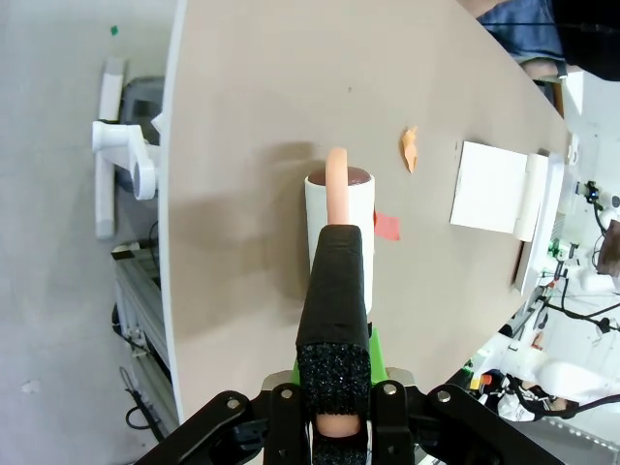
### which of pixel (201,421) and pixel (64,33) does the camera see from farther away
pixel (64,33)

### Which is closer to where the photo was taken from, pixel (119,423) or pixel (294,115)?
pixel (294,115)

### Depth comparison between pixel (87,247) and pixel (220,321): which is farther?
pixel (87,247)

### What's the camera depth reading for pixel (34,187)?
about 30.0 inches

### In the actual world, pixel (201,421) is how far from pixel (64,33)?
about 42.4 inches

